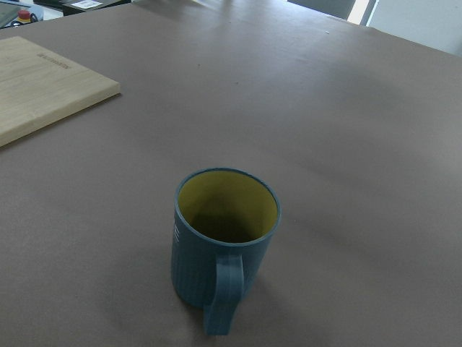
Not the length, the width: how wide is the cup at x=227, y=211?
About 6.3 centimeters.
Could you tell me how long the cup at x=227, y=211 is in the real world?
About 10.4 centimeters.
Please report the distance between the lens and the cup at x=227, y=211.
About 26.3 centimeters.
